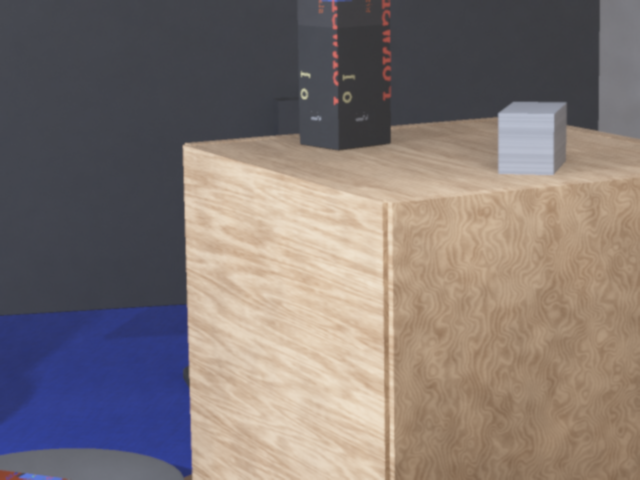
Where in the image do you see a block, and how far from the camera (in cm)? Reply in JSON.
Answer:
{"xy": [532, 138], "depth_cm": 120.7}

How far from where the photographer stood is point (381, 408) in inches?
44.97

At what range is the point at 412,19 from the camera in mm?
1839

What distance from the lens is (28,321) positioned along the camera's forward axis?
7.153 ft

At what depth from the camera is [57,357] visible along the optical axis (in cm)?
201.6

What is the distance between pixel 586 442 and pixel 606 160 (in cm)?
18.6

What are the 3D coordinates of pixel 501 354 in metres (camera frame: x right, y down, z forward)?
(0.107, 0.068, 1.165)

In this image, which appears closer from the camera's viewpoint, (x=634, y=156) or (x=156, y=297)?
(x=634, y=156)

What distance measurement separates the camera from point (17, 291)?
1806mm

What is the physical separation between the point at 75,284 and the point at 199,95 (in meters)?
0.209

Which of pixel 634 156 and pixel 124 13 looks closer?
pixel 634 156

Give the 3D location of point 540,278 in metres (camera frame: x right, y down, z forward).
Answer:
(0.131, 0.023, 1.169)

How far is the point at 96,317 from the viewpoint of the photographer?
2195 millimetres

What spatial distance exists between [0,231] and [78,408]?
0.180 m

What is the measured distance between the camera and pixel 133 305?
6.009ft

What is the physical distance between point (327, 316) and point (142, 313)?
103.9cm

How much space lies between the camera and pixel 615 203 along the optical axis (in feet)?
3.890

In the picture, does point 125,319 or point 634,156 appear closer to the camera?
point 634,156
